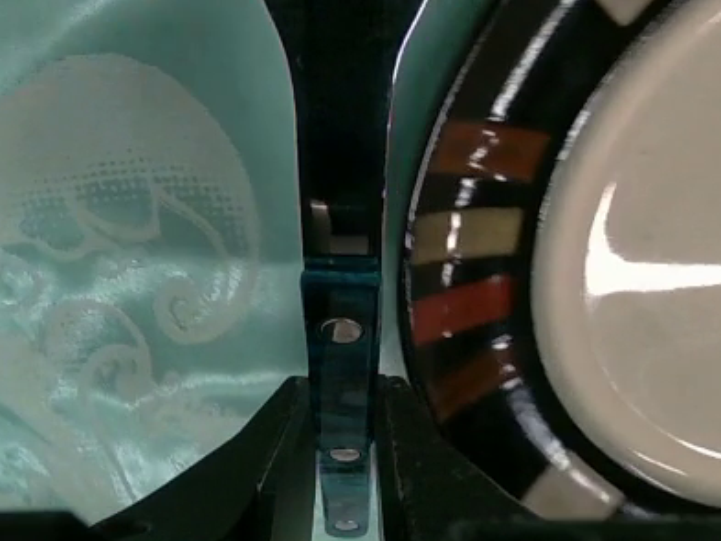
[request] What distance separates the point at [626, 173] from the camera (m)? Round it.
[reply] About 0.16 m
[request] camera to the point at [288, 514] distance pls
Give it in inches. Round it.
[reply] About 4 in
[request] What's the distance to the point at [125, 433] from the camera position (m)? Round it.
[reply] About 0.21 m
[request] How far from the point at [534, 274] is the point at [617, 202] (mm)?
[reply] About 24 mm
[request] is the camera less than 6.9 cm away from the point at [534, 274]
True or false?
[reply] False
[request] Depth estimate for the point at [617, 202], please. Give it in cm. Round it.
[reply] About 16 cm
